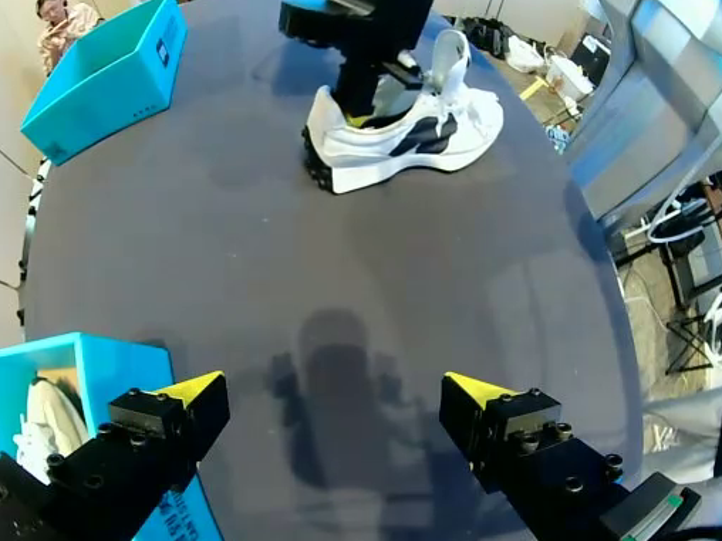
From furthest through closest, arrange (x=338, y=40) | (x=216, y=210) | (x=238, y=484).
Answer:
(x=216, y=210), (x=238, y=484), (x=338, y=40)

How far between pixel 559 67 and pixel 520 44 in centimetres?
34.0

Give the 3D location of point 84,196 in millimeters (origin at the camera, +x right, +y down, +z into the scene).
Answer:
(-458, -123, 330)

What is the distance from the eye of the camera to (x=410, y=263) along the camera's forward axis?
335 mm

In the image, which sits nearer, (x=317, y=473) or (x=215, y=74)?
(x=317, y=473)

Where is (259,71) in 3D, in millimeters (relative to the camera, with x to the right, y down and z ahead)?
(-173, -353, 425)

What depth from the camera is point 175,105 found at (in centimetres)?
39.3

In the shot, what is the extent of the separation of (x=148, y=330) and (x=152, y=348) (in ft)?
0.136

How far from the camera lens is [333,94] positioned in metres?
0.262

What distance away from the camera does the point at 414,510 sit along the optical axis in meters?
0.251

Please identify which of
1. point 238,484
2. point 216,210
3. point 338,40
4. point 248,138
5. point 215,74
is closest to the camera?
point 338,40

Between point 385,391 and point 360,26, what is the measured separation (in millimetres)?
325

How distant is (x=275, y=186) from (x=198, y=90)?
0.941ft

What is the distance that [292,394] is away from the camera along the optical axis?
0.929ft

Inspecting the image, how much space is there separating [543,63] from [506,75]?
461mm

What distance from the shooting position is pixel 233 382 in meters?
0.280

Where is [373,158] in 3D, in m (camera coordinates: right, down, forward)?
(0.015, -0.123, 0.314)

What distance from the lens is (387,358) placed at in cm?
30.2

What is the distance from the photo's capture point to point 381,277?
328 mm

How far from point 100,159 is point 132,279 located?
27.3 cm

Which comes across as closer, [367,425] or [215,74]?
[367,425]

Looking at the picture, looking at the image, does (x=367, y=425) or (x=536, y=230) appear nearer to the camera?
(x=367, y=425)

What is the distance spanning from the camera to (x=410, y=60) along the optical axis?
202 mm
